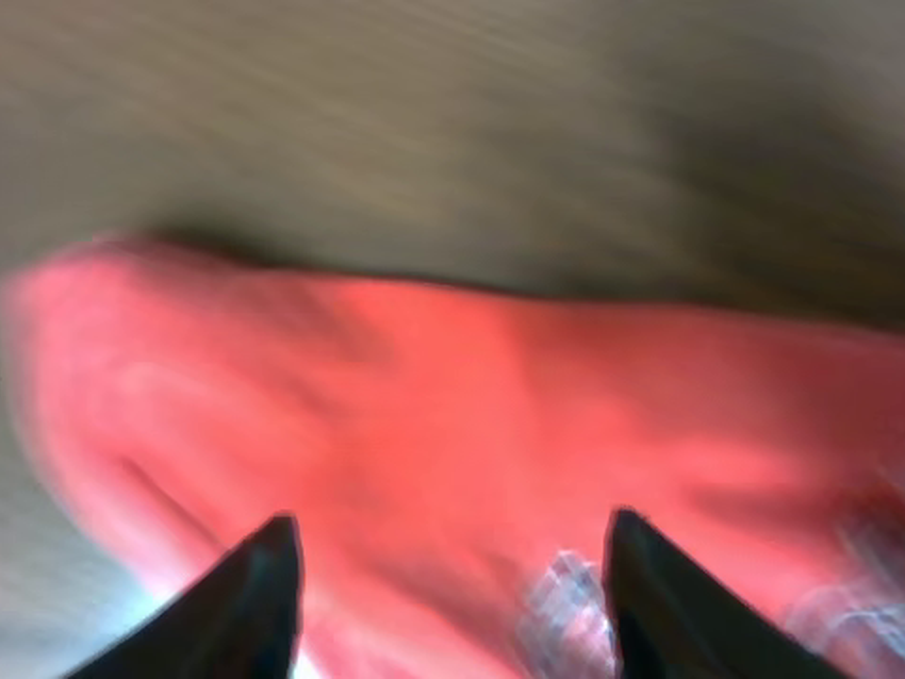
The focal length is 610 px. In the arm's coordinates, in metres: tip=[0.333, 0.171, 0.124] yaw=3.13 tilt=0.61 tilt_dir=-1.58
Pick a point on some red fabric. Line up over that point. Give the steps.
Red fabric: at (447, 417)
Spot straight below the gripper: (450, 496)
Gap right in the picture ~ -0.001 m
Gap up in the picture ~ 0.029 m
Picture right, in the arm's axes = (cos(yaw), sin(yaw)) = (cos(3.13), sin(3.13)) = (-1.000, 0.012)
Picture up, in the arm's axes = (-sin(yaw), cos(yaw)) = (-0.012, -1.000)
Move = gap right * picture right + gap up * picture up = -0.001 * (-1.000, 0.012) + 0.029 * (-0.012, -1.000) = (0.001, -0.029) m
New position = tip + move = (0.333, 0.171) + (0.001, -0.029) = (0.334, 0.142) m
Distance to move = sqrt(0.001**2 + (-0.029)**2) = 0.029 m
Lined up already (within 0.02 m)? 0.029 >= 0.02, so no
